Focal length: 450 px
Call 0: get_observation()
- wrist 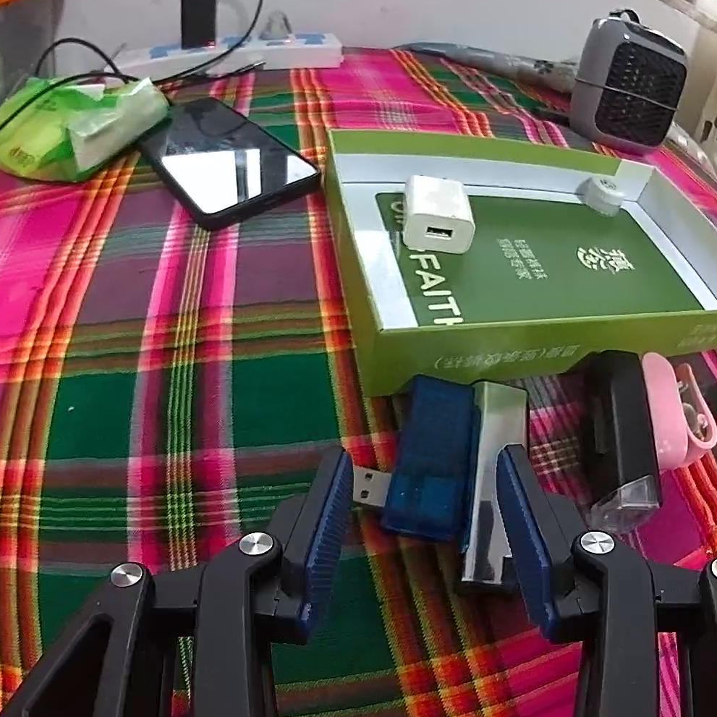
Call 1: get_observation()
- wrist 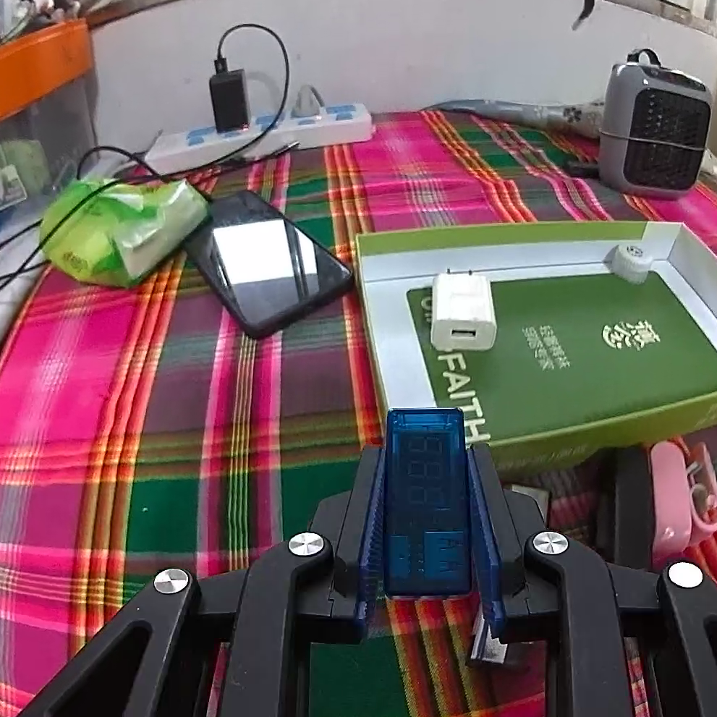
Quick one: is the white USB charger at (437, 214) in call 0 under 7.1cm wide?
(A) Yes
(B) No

(A) Yes

